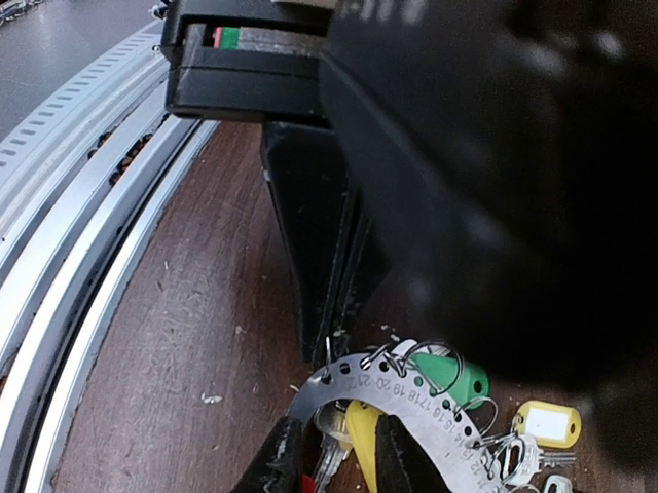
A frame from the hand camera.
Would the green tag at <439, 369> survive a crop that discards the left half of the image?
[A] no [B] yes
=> [B] yes
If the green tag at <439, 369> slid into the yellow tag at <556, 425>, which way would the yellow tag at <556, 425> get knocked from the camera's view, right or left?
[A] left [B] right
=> [B] right
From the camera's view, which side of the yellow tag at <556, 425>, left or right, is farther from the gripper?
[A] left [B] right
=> [B] right
